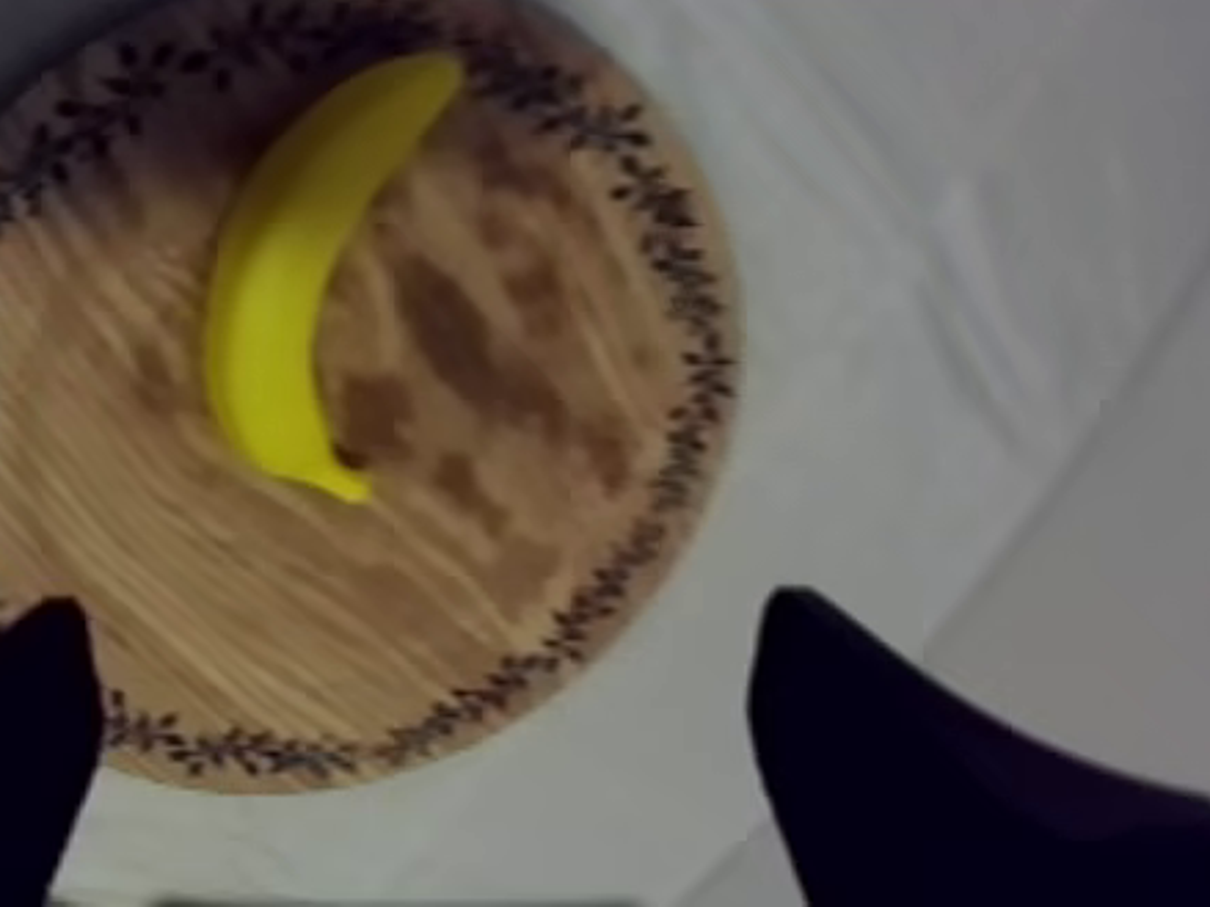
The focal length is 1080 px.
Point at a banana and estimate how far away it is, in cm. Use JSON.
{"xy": [301, 268], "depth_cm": 28.9}
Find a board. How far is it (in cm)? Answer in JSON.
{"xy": [547, 423], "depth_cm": 38.1}
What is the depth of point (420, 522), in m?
0.379
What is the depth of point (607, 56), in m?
0.324
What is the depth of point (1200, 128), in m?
0.463
